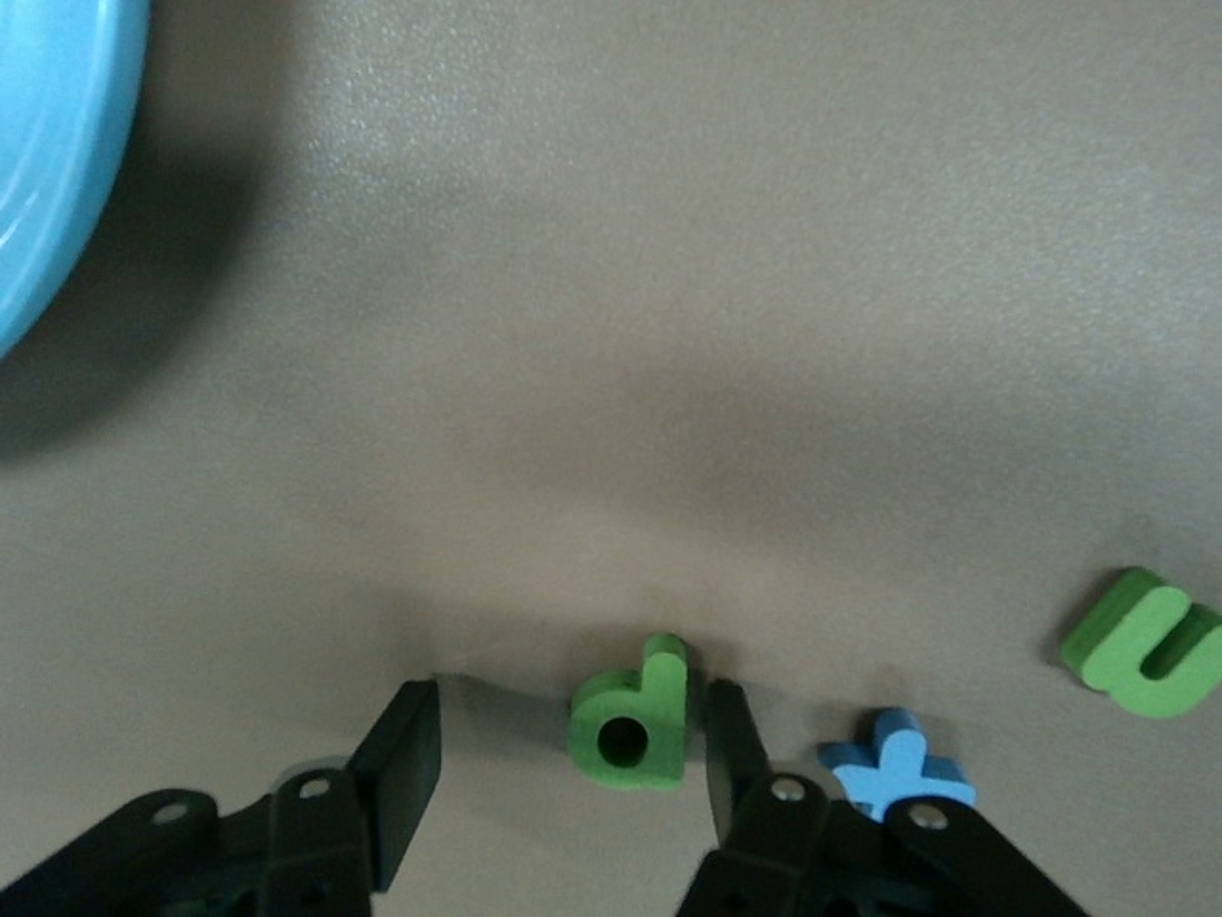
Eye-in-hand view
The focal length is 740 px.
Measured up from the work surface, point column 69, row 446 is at 0.000 m.
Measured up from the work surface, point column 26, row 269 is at 0.028 m.
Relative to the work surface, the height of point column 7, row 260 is 0.027 m.
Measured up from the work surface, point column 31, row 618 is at 0.000 m.
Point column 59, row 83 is 0.027 m above the work surface.
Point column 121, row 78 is 0.025 m above the work surface.
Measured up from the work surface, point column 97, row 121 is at 0.027 m.
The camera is 0.135 m above the work surface.
